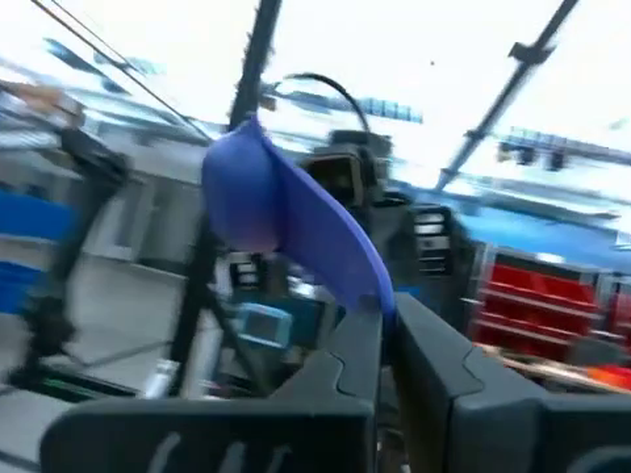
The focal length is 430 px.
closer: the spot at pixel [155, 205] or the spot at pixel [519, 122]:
The spot at pixel [519, 122]
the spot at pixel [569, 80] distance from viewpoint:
3.30 metres
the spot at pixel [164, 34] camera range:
3.78 metres
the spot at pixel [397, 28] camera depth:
3.19 metres
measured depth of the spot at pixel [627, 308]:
3.97 metres
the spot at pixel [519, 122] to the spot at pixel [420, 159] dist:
1.11 metres
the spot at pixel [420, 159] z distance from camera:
4.68 metres
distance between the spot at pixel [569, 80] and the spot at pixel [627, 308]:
2.30 metres
